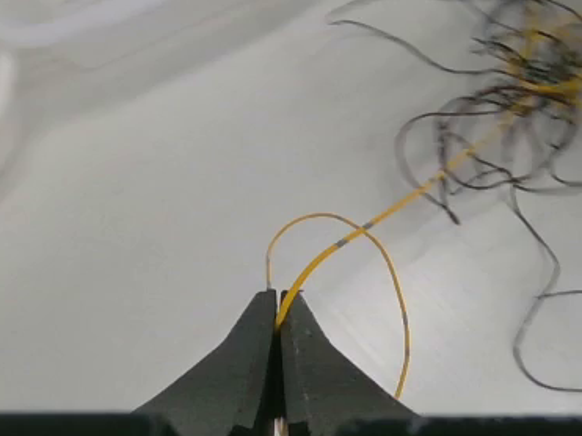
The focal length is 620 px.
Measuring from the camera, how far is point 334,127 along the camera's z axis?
445mm

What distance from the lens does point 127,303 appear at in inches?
15.89

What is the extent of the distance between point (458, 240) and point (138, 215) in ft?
0.723

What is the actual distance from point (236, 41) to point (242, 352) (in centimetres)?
39.3

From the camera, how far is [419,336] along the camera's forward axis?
40.5cm

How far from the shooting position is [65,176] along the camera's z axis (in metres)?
0.427

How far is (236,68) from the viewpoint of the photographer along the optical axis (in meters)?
0.455

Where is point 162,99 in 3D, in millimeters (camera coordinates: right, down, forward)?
(-93, -85, 446)

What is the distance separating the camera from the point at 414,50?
465 millimetres

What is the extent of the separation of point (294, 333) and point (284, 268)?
0.994ft

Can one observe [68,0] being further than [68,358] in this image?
Yes

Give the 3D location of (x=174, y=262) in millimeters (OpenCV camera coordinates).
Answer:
(-78, 30, 412)

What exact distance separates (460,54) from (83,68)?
27.9 cm

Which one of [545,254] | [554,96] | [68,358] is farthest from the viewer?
[554,96]

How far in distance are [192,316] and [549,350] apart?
0.238 m

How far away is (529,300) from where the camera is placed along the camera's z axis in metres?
0.414

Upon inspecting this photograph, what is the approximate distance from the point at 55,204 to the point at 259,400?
0.373 metres

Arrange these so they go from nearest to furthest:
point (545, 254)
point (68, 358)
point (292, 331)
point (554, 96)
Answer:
1. point (292, 331)
2. point (68, 358)
3. point (545, 254)
4. point (554, 96)

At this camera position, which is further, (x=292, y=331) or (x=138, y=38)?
(x=138, y=38)

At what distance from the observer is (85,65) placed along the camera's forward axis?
1.466 ft

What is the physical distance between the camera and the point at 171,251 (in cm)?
41.4

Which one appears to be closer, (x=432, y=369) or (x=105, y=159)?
(x=432, y=369)

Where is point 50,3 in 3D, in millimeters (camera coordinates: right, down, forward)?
(-179, -159, 458)
